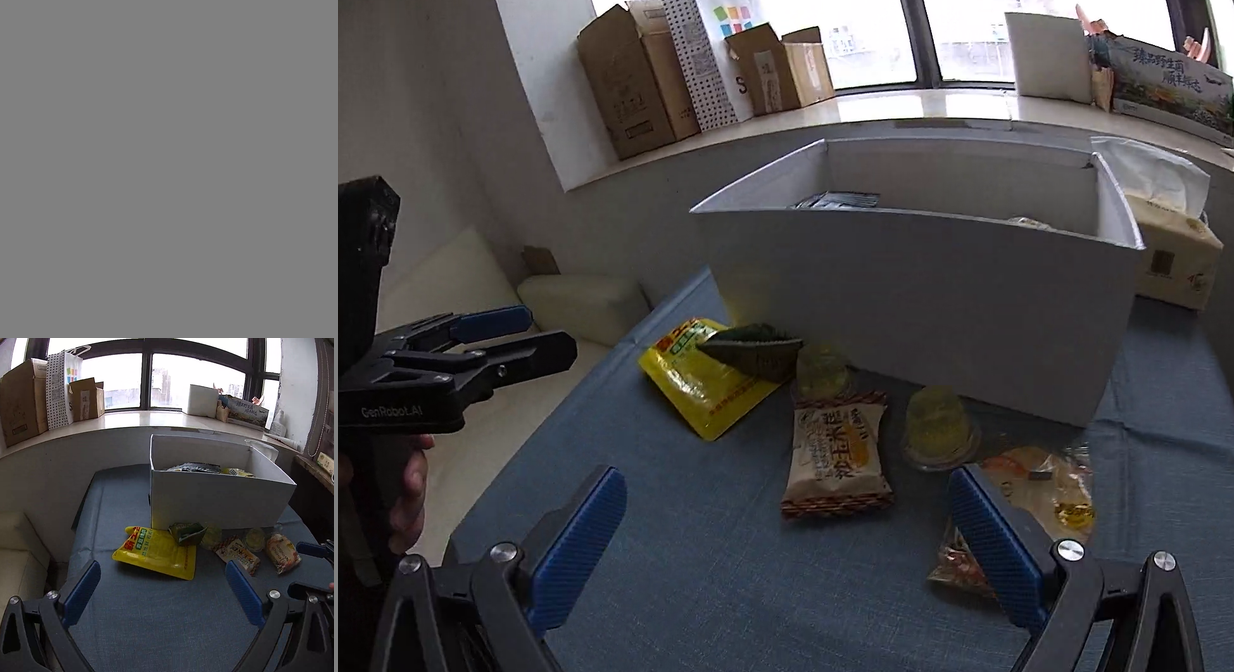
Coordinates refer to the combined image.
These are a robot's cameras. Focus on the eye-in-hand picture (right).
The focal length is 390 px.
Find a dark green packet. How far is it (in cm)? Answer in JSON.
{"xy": [754, 350], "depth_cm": 25.5}
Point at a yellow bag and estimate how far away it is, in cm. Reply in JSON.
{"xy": [704, 379], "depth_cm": 28.8}
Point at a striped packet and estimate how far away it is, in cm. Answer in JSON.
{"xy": [836, 456], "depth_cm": 19.9}
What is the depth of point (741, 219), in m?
0.241
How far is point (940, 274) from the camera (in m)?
0.184
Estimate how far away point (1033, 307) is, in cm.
16.1
